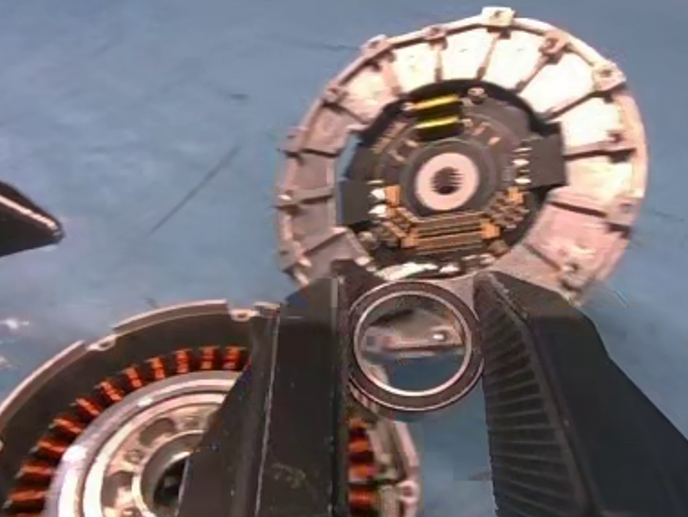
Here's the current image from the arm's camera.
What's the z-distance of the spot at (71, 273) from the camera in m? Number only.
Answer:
0.248
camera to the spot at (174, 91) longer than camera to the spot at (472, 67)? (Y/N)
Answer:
Y
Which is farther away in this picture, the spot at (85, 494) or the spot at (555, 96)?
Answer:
spot at (555, 96)
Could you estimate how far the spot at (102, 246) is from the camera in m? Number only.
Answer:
0.258
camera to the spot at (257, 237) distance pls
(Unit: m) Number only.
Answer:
0.258
